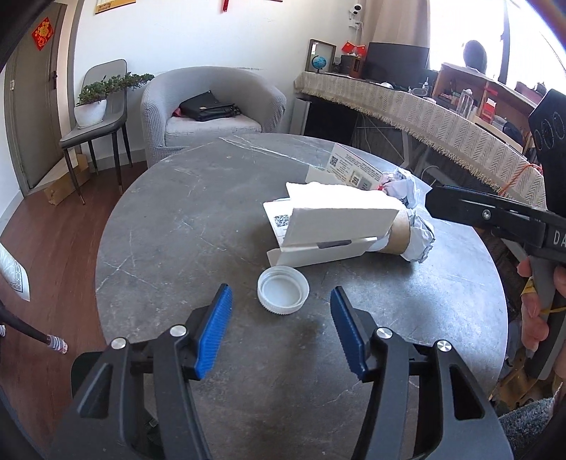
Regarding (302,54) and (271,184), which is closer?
(271,184)

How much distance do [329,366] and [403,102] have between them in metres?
1.055

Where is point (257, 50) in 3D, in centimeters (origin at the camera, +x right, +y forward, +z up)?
(-16.6, 112.4, 130.4)

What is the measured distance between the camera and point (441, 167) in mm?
866

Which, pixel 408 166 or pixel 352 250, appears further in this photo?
pixel 408 166

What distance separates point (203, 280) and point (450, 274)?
8.80 inches

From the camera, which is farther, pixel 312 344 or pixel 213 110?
pixel 213 110

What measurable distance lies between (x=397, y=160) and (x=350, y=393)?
1.543 m

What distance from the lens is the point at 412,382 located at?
0.092m

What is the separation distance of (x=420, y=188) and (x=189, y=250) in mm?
366

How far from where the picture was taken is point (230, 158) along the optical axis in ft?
0.894

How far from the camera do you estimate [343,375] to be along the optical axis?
0.321 feet

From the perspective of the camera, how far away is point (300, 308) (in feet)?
0.405

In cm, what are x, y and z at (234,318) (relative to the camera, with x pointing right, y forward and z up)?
(-2.7, 11.6, -4.9)

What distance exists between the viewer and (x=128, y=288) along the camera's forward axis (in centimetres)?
11.5

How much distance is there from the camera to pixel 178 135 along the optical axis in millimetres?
829

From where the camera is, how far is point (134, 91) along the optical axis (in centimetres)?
93.8
